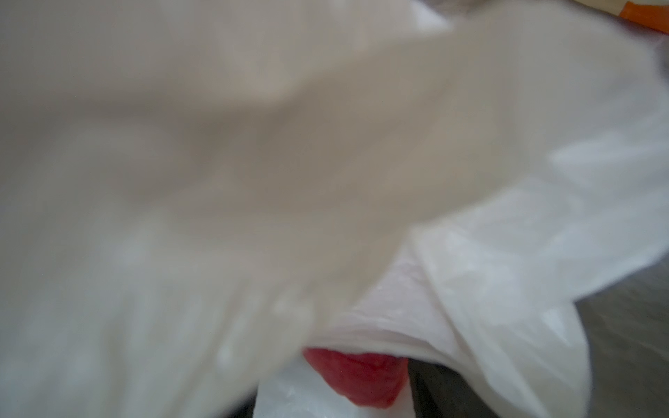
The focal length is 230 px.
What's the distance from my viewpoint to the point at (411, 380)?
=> 9.3cm
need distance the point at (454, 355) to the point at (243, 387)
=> 14.2cm
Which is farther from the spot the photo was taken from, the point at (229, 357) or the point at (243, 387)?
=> The point at (243, 387)
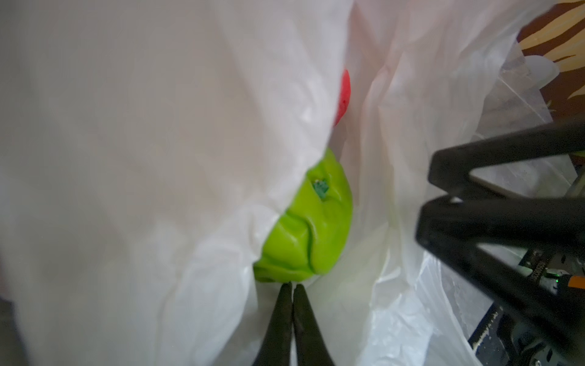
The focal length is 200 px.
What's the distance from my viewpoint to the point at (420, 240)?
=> 6.9cm
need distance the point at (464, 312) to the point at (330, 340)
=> 16.7cm
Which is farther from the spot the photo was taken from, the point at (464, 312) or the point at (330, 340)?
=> The point at (464, 312)
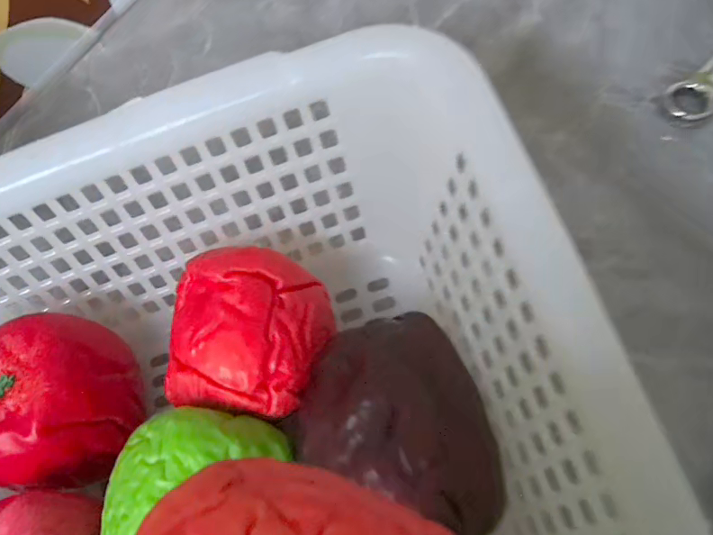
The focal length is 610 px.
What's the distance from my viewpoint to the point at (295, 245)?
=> 27.3cm
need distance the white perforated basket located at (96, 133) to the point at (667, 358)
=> 24.2cm
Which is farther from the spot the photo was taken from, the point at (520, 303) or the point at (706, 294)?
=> The point at (706, 294)
